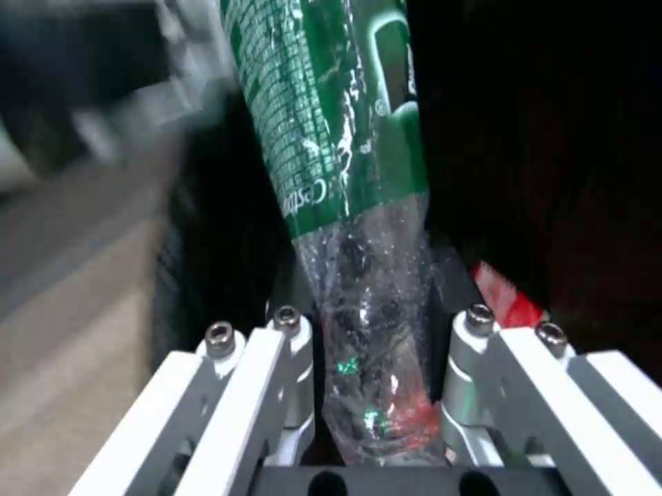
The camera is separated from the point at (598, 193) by 18.4 centimetres.
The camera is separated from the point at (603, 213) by 18.5 centimetres.
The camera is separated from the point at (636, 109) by 15.9 centimetres.
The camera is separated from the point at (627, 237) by 17.7 centimetres.
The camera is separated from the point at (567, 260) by 21.2 centimetres.
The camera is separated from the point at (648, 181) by 16.0 centimetres.
